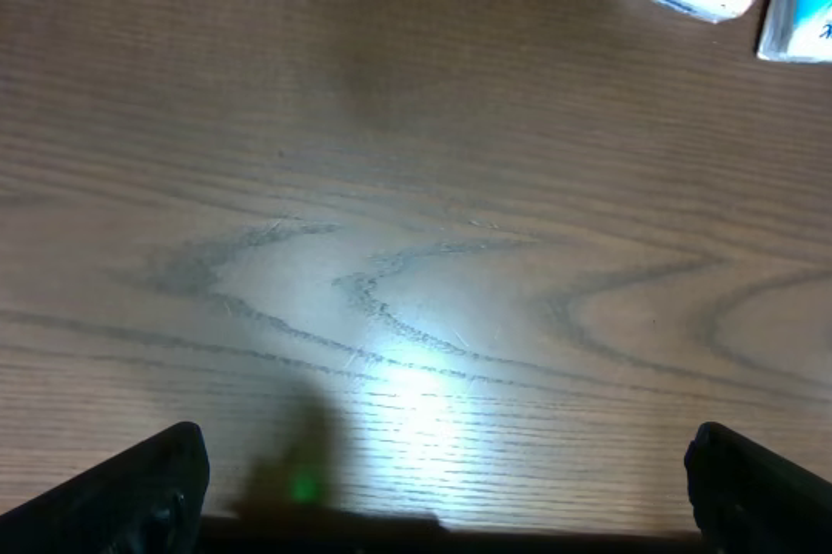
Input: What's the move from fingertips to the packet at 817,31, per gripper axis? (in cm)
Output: right by 17.5 centimeters; up by 7.4 centimeters; forward by 18.8 centimeters
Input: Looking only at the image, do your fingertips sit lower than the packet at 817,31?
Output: yes
